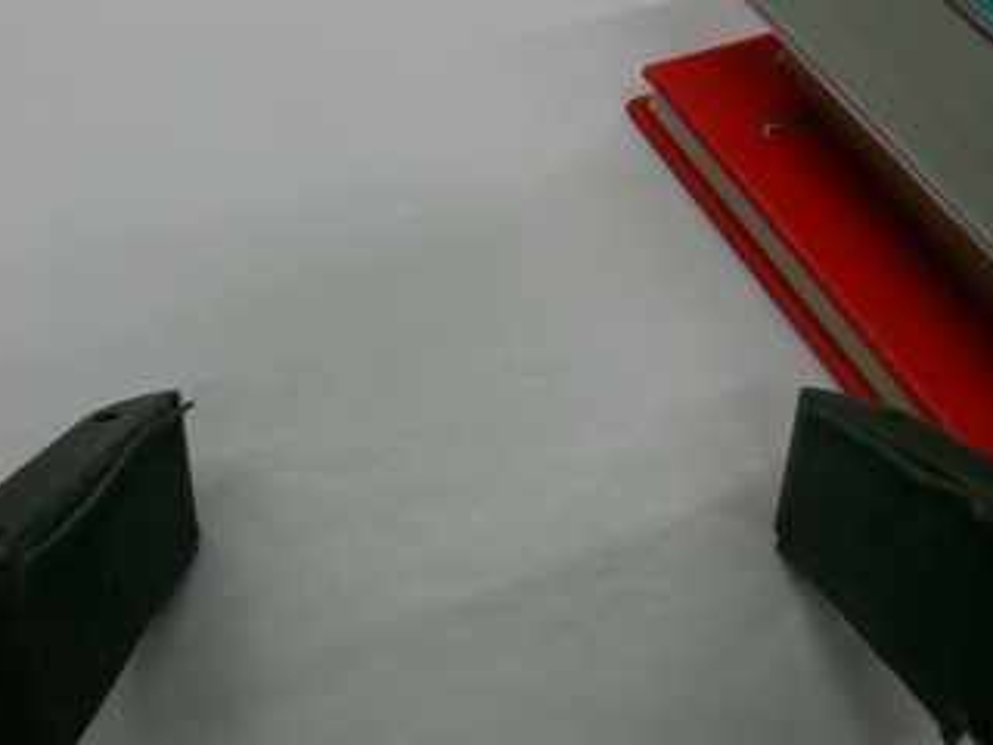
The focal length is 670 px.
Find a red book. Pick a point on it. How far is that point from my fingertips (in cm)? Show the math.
Where the fingertips would meet: at (495, 411), depth ≈ 11.2 cm
Red book: at (864, 265), depth ≈ 10.8 cm
Forward = object depth − fingertip depth = 10.8 − 11.2 = -0.4 cm
Right of the fingertips ≈ 5.9 cm
Down from the fingertips ≈ -2.4 cm
Total distance = √(forward² + right² + down²) = √((-0.4)² + 5.9² + (-2.4)²) = 6.4 cm
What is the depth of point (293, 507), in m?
0.100
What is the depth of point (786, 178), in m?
0.116
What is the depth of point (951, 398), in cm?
9.7
